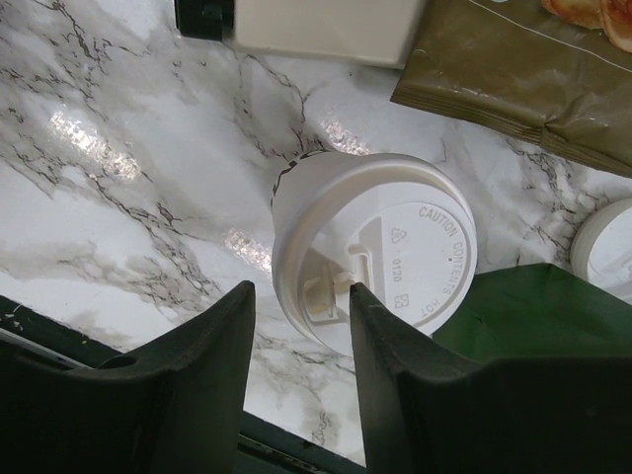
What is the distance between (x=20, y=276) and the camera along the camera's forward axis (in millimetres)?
232

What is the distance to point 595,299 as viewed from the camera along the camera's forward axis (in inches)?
11.11

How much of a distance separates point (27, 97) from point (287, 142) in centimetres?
14.0

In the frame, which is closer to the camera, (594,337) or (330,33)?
(330,33)

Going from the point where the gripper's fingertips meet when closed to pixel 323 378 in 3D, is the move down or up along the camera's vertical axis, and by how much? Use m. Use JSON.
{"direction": "down", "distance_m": 0.096}

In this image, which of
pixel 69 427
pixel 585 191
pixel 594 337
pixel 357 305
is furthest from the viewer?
pixel 585 191

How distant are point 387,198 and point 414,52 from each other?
110 mm

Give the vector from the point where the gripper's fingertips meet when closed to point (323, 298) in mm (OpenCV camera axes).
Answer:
(8, 3, 1)

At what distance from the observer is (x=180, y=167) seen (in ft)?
0.761

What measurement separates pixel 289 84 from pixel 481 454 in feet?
0.748

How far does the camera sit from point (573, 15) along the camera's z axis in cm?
20.6

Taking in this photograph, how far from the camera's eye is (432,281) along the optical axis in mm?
162

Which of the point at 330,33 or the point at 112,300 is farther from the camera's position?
the point at 112,300

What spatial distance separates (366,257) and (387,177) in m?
0.031

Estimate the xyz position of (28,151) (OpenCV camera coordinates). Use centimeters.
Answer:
(-15.9, -4.9, 20.9)

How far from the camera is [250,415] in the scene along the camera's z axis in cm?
32.1

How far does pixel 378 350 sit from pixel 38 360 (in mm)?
272

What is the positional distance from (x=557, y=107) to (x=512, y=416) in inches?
9.60

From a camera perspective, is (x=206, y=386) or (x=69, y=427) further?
(x=206, y=386)

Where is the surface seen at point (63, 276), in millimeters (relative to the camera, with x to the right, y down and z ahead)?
(-159, 21, 238)

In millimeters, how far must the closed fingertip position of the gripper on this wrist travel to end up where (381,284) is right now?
33

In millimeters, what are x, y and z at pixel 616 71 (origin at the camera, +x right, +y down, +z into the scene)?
(168, -96, 216)

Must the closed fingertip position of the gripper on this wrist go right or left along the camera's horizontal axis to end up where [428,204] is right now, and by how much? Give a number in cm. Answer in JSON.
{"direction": "right", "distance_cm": 4.8}

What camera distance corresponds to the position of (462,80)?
0.211 m

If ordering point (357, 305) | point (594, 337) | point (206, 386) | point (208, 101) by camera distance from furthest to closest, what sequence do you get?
point (594, 337), point (208, 101), point (357, 305), point (206, 386)

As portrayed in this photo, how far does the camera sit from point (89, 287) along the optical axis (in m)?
0.245

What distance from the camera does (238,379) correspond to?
0.359 feet
